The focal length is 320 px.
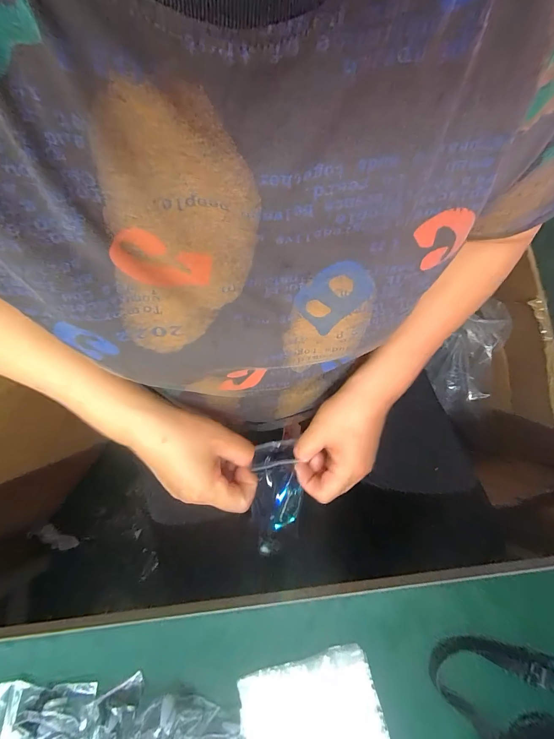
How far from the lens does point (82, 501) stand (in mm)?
968

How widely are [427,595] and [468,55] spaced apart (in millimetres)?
344

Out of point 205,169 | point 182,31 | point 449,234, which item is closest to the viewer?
point 182,31

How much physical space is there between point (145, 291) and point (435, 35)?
163 millimetres

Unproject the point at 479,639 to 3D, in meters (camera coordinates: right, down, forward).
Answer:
(0.161, 0.214, 0.258)

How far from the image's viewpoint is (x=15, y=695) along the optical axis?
0.241m

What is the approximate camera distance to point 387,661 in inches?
9.94

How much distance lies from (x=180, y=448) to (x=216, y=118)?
236 millimetres

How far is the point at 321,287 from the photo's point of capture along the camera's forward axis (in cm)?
20.2

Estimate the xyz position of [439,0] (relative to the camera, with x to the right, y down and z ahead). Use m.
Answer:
(0.055, -0.126, 0.111)

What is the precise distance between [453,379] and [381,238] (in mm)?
707

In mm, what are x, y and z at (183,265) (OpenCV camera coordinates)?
(-49, -54, 168)

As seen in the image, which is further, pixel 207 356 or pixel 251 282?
pixel 207 356

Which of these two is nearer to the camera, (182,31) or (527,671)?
(182,31)

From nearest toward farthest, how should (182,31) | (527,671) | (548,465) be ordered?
(182,31)
(527,671)
(548,465)

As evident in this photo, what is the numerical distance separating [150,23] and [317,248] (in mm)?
106

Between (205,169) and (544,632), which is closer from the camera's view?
(205,169)

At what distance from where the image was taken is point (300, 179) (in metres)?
0.143

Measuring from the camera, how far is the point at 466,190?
0.546 feet

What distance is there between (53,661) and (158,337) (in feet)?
0.896

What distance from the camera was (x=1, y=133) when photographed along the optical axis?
115 mm

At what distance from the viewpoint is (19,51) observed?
10.1cm

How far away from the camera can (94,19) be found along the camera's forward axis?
0.098m
